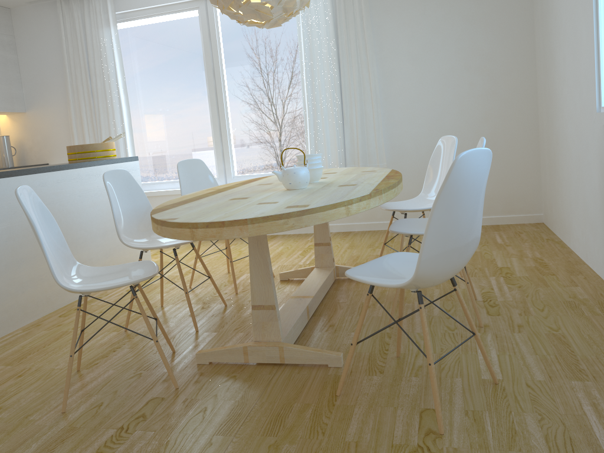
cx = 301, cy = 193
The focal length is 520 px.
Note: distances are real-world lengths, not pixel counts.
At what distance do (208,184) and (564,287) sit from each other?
2.44 metres

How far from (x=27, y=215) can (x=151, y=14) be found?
403cm

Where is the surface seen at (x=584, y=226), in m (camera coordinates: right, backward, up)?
(1.82, -3.36, -0.21)

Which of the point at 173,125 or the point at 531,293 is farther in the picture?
the point at 173,125

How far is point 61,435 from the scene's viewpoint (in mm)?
1894

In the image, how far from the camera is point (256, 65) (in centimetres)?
531

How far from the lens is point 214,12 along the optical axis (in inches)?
210

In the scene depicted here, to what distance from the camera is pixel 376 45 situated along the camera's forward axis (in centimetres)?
490

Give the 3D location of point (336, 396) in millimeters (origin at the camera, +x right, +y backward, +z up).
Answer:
(131, -1982, -771)

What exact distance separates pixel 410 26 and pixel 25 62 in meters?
4.25

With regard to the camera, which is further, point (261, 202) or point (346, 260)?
point (346, 260)

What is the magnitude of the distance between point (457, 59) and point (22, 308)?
13.1ft

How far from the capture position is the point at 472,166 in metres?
1.66

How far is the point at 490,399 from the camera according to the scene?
73.1 inches

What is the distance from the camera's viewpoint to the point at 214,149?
553 cm

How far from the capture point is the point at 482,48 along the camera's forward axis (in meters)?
4.67

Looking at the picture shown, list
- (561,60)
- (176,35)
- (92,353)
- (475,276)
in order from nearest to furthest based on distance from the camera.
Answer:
(92,353)
(475,276)
(561,60)
(176,35)

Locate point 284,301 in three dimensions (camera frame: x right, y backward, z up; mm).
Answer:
(-110, -3195, -658)

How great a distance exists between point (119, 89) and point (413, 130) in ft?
10.1

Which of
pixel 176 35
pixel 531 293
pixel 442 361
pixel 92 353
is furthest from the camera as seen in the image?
pixel 176 35

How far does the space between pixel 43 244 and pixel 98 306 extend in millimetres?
1588

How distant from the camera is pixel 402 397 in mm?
1929

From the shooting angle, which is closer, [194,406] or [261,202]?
[194,406]
